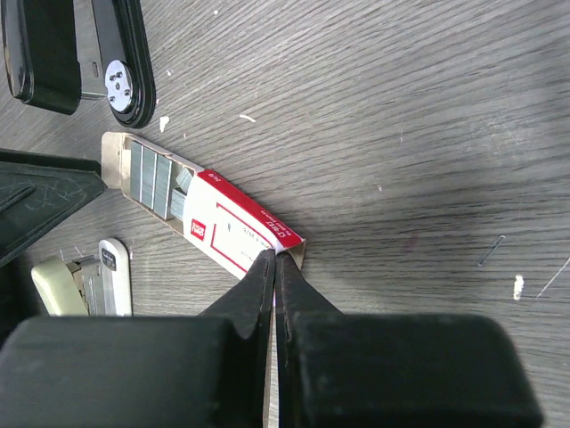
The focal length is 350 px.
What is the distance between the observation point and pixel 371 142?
12.8 centimetres

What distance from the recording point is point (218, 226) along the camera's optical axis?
170 millimetres

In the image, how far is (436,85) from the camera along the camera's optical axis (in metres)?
0.111

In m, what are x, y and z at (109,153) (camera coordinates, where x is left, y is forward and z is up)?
(0.106, 0.216, 0.040)

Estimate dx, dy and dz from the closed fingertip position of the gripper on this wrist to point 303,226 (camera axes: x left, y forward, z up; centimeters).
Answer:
(-1.2, 0.5, 1.4)

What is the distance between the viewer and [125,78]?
197 mm

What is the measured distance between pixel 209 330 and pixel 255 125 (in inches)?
5.36

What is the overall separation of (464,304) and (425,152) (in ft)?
0.177

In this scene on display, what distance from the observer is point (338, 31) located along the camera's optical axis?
4.99 inches

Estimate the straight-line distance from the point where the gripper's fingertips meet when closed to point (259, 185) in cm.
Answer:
3.8

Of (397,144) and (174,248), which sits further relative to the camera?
(174,248)

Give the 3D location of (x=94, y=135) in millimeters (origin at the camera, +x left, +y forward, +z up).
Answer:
(134, 251, 60)

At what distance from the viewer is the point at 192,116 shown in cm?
18.3

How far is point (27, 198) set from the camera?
0.191 meters

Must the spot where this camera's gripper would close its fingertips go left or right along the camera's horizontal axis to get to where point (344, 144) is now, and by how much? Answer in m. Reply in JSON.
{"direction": "right", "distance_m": 0.027}

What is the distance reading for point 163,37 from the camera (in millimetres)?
185

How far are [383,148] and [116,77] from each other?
16.2 centimetres

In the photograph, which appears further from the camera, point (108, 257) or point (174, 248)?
point (108, 257)

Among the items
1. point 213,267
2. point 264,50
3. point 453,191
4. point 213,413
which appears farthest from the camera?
point 213,267

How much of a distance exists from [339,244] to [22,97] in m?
0.161

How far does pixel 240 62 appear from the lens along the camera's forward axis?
157 mm

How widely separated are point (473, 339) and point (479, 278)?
95 millimetres

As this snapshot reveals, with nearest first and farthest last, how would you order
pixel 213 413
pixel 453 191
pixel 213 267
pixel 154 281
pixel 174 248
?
pixel 213 413 → pixel 453 191 → pixel 213 267 → pixel 174 248 → pixel 154 281

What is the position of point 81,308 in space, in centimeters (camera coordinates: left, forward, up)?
(13.6, 23.8, -6.2)

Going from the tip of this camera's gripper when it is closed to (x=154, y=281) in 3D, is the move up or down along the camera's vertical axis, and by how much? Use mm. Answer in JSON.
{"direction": "down", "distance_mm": 26}

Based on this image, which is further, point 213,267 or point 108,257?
point 108,257
